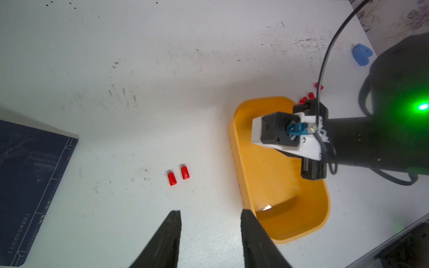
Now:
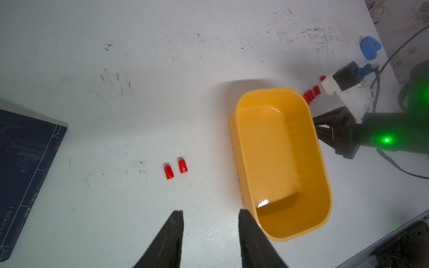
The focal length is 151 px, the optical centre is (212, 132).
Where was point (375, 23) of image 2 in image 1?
[366, 30]
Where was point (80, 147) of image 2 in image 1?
[89, 157]
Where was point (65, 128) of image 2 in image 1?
[76, 140]
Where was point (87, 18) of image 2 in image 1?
[97, 40]
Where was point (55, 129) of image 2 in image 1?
[67, 141]
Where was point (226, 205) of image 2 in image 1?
[227, 209]
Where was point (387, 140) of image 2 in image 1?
moved
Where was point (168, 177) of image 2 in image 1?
[171, 184]
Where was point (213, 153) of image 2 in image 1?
[214, 159]
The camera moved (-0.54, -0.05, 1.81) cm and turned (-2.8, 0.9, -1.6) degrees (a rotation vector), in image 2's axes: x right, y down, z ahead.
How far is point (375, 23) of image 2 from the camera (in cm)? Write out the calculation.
Match in image 1: (366, 30)
Lens distortion: small, but non-square pixels can throw off triangulation
Depth by eye ≈ 57.6 cm
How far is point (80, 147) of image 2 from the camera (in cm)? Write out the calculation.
Match in image 1: (89, 157)
Lens distortion: small
With the camera's turn undone = (89, 157) rotated by (2.8, -0.9, 1.6) degrees = (85, 146)
Shift in x = 85 − 80 = 5 px, too small to triangulate
Depth by eye ≈ 25.3 cm
